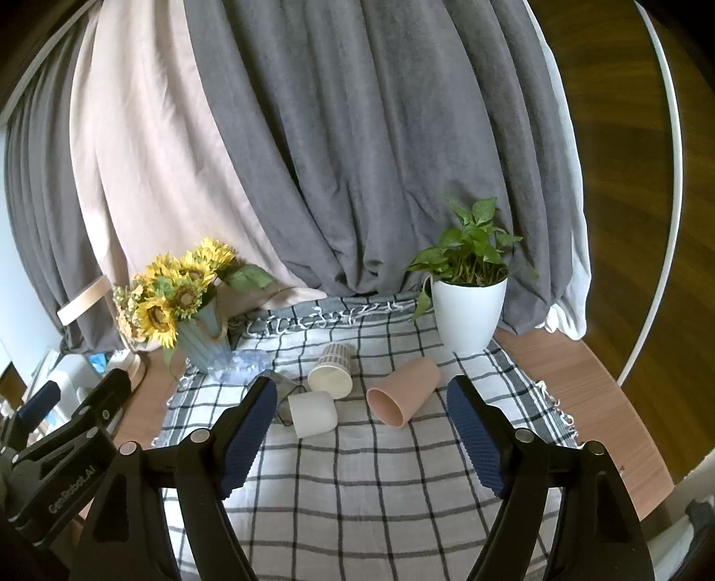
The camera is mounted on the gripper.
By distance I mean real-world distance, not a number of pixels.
1. How much distance lies between the spot at [401, 503] and the spot at [404, 501], point to point?
About 4 millimeters.
2. Which of these is closer to the viewer: the spot at [401, 503] or the spot at [433, 325]?
The spot at [401, 503].
3. How much extra depth does the spot at [514, 246] have over the spot at [527, 417]?
About 138 millimeters.
4. Please report the distance between the lens and the spot at [357, 250].
About 595 millimeters.
5. Give the depth of the spot at [404, 501] relative to the camera.
About 285 millimeters.
